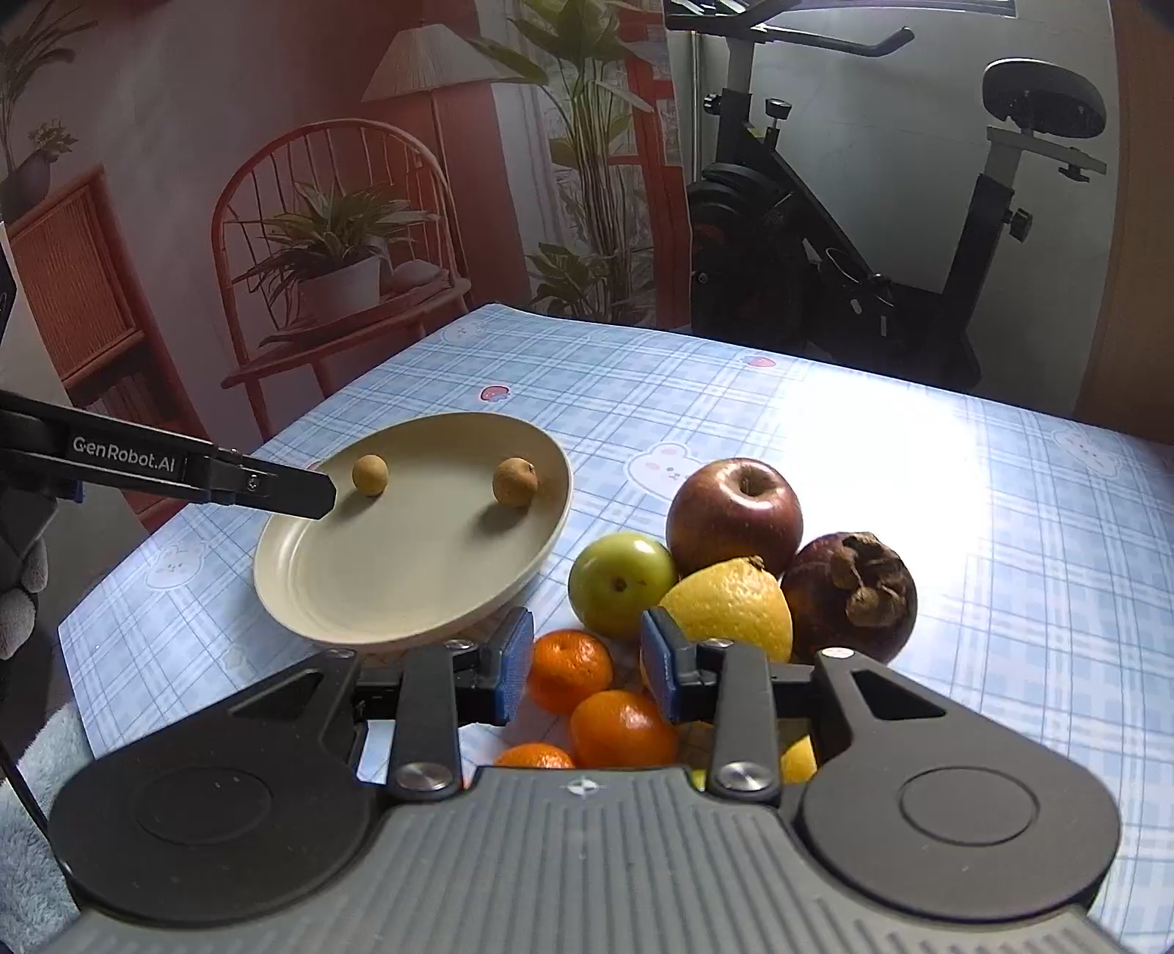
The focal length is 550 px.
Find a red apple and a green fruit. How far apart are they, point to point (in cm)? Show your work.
Red apple: pixel (735, 508), depth ≈ 21.9 cm
Green fruit: pixel (625, 571), depth ≈ 21.9 cm
Gap across the image ≈ 5.2 cm
Depth gap = 21.9 - 21.9 = 0.0 cm
Distance = √(gap across the image² + depth gap²) = √(5.2² + 0.0²) = 5.2 cm
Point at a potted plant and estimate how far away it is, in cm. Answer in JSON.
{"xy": [332, 246], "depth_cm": 74.9}
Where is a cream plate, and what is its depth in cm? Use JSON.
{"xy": [405, 568], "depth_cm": 29.1}
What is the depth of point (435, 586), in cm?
27.7
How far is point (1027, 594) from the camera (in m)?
0.209
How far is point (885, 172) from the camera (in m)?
0.948
